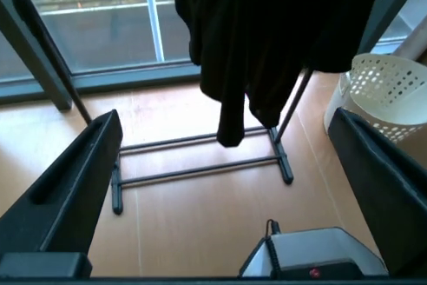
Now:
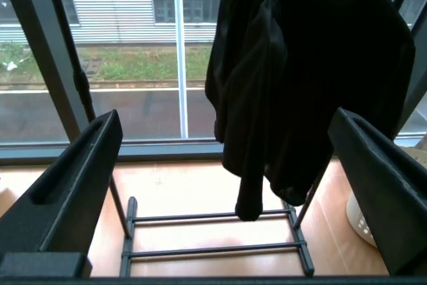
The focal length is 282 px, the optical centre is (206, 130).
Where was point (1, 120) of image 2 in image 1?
out of view
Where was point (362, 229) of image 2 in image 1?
hidden
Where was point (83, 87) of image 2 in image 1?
[30, 16]
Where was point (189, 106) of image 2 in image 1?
[161, 24]
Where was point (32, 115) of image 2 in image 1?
out of view
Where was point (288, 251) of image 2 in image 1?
[269, 163]
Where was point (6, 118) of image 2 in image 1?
out of view
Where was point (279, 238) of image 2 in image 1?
[261, 152]
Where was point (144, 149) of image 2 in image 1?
[117, 76]
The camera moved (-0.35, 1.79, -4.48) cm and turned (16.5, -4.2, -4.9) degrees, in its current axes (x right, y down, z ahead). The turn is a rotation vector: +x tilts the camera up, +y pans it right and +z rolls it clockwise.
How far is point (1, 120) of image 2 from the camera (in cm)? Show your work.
In image 1: out of view, so can't triangulate
Estimated depth ~ 164.0 cm
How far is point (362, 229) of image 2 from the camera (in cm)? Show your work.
In image 1: hidden, so can't triangulate
Estimated depth ~ 136.3 cm
